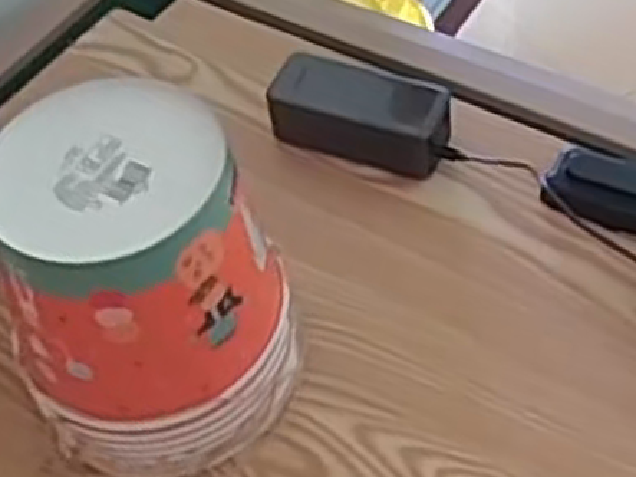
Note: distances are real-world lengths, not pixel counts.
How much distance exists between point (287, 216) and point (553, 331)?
0.665 feet

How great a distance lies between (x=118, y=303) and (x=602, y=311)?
33.1 centimetres

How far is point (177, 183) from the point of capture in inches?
23.99

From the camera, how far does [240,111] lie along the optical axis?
0.899 m

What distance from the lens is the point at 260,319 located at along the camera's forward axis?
0.670 meters

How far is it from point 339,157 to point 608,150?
20.0 cm

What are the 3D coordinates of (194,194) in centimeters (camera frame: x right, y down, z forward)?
(-6.3, -2.4, 60.1)

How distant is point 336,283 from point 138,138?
8.09 inches

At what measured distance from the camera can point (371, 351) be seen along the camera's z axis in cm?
75.2

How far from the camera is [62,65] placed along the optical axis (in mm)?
954

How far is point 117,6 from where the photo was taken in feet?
3.206

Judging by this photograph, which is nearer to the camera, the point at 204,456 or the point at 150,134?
the point at 150,134

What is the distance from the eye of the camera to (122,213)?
59.9 centimetres

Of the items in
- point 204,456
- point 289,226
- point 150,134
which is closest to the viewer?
point 150,134

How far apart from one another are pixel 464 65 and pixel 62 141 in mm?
386

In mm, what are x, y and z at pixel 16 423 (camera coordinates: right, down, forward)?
(-186, 113, 743)

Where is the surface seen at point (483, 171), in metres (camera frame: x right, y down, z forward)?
(0.121, -0.049, 0.825)

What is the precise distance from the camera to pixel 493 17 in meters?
2.148

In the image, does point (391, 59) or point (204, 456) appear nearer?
point (204, 456)

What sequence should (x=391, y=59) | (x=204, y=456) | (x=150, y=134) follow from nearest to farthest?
1. (x=150, y=134)
2. (x=204, y=456)
3. (x=391, y=59)

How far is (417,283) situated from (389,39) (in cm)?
24.4

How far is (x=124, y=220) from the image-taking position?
59.5 centimetres
